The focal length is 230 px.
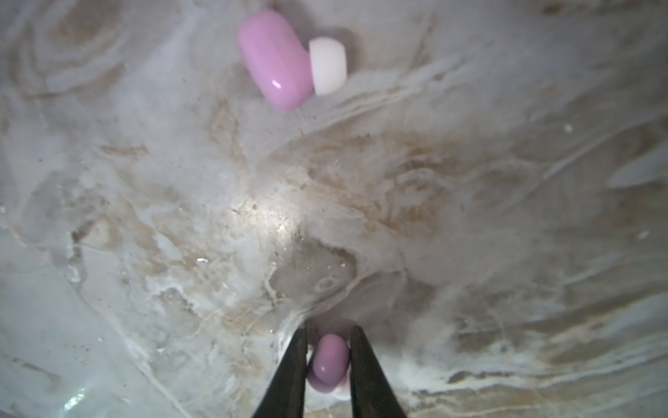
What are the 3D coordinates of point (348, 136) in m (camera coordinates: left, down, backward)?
(-0.006, -0.020, -0.071)

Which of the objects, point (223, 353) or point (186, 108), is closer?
point (186, 108)

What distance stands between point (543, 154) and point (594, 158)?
0.043 feet

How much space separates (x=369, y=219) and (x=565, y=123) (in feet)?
0.192

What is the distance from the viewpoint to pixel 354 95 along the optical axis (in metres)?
0.067

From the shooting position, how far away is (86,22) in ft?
0.231

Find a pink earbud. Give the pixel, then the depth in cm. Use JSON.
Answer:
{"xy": [326, 358], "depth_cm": 8.6}

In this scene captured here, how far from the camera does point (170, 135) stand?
0.078 m

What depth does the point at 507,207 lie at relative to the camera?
0.072m

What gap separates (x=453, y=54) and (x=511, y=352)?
100 millimetres

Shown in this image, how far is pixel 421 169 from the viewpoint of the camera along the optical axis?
0.235 feet

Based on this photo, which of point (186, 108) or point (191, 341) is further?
point (191, 341)

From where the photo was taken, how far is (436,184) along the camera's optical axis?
72mm

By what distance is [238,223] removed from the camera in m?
0.086

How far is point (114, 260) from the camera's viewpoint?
99 millimetres

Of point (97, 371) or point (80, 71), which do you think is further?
point (97, 371)

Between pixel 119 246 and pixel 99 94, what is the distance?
5.5 cm

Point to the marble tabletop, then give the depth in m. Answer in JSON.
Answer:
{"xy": [469, 216], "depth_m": 0.074}

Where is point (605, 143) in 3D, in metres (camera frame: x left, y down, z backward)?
(-0.075, -0.016, -0.063)
